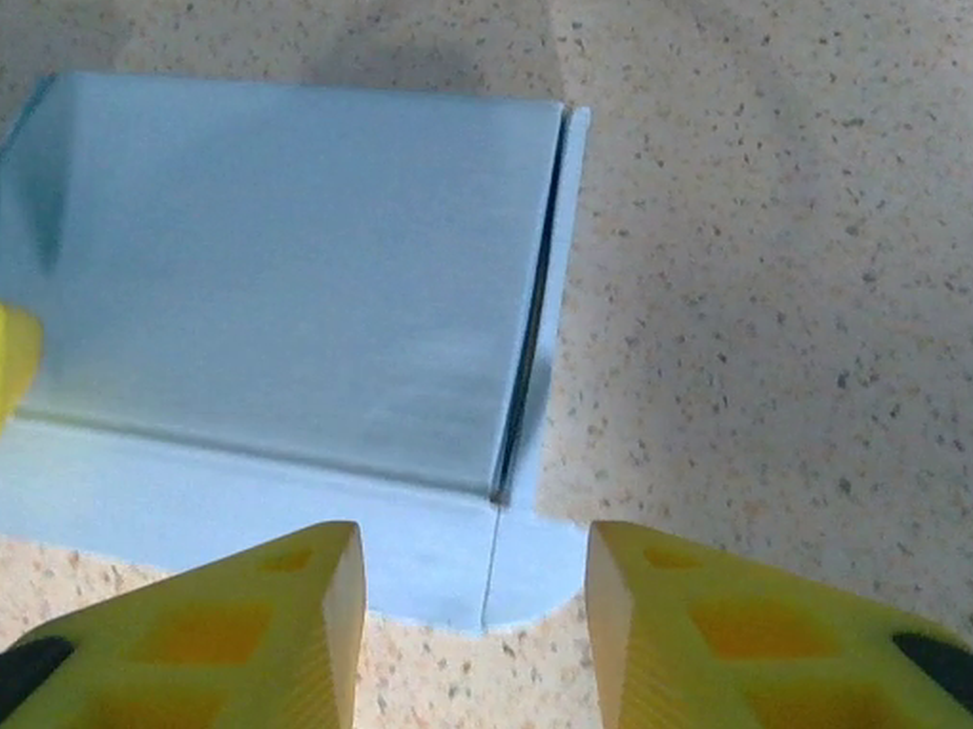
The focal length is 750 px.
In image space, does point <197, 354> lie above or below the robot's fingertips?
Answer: Above.
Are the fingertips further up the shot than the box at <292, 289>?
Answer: No.
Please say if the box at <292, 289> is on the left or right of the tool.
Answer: Left.
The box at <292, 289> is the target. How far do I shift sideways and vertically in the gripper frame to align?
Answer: 5.0 cm left, then 2.3 cm down.
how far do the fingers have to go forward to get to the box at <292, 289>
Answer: 12.1 cm.
